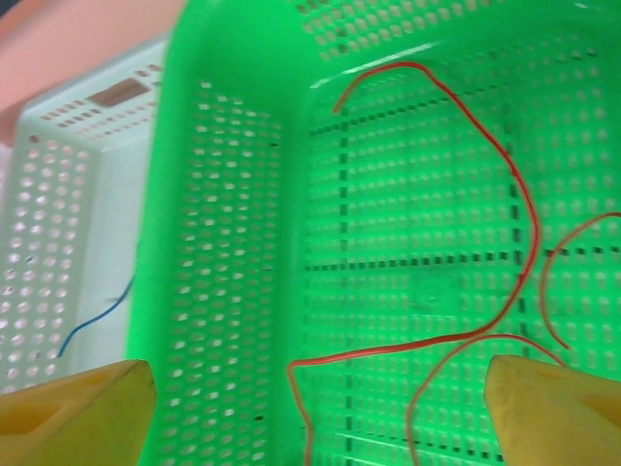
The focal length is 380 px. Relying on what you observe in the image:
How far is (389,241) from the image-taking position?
23.2 cm

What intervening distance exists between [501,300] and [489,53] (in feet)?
0.456

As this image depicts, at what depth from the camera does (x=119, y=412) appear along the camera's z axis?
0.080 metres

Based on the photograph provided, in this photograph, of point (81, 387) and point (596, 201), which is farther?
point (596, 201)

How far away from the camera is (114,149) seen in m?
0.410

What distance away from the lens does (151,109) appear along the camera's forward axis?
0.340 m

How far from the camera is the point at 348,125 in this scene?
0.261 metres

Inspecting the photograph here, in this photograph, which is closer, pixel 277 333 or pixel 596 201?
pixel 596 201

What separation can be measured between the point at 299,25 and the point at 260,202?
114 millimetres

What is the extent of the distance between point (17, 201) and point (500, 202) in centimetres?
40.6

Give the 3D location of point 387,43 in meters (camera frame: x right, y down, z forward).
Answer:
(0.049, -0.122, 0.241)

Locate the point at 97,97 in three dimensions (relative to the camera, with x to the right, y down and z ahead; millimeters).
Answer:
(-184, -120, 328)

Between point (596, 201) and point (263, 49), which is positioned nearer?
point (596, 201)

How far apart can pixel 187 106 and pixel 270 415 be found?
0.640ft

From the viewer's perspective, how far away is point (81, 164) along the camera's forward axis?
16.01 inches

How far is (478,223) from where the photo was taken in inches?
8.11

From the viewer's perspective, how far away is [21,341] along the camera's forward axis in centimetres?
35.1

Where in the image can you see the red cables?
(456, 338)
